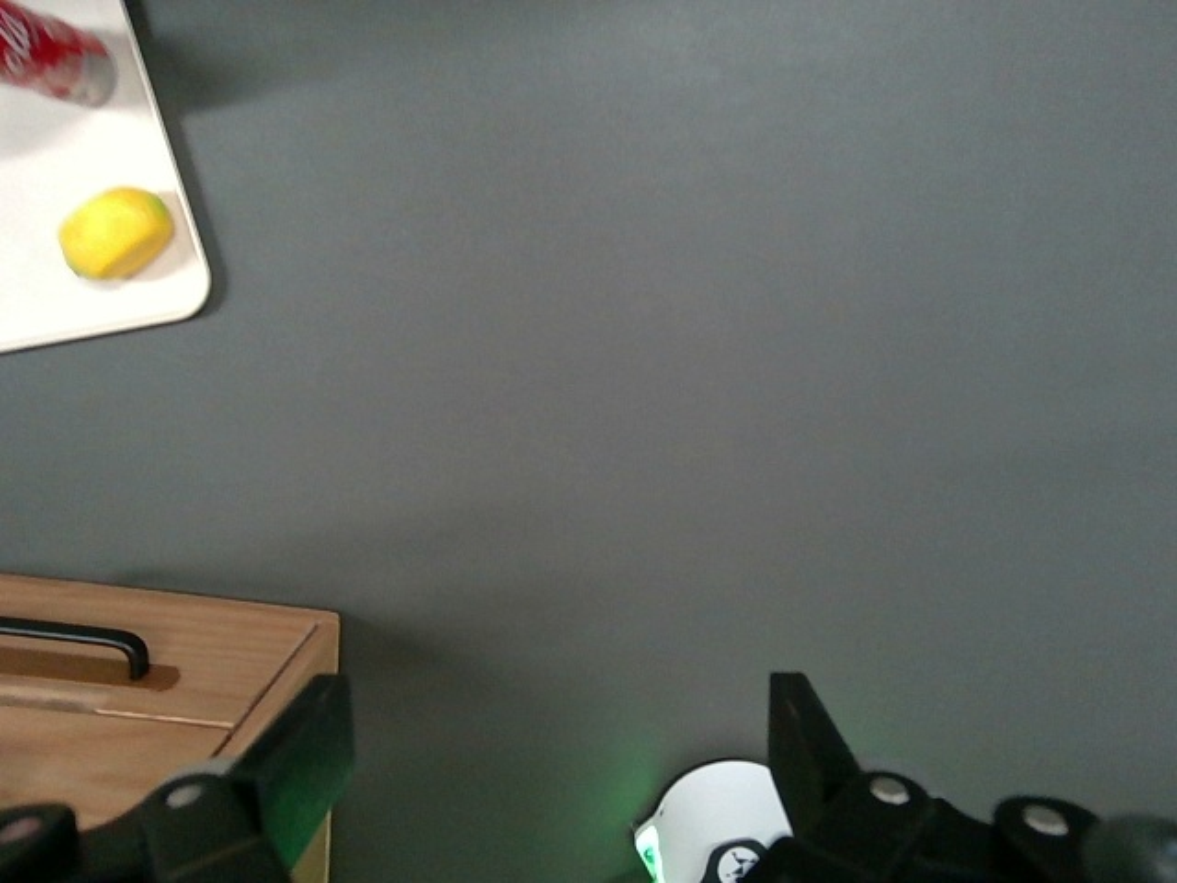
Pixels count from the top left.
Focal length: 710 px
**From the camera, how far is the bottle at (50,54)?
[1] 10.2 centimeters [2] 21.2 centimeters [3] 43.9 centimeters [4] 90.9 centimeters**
[3] 43.9 centimeters

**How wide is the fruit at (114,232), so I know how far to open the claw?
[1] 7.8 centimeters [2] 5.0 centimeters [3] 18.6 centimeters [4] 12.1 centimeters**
[1] 7.8 centimeters

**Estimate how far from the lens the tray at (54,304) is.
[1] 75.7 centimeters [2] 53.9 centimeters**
[2] 53.9 centimeters

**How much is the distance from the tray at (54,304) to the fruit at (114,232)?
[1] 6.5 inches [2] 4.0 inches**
[2] 4.0 inches

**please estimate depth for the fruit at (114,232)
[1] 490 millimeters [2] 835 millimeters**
[1] 490 millimeters

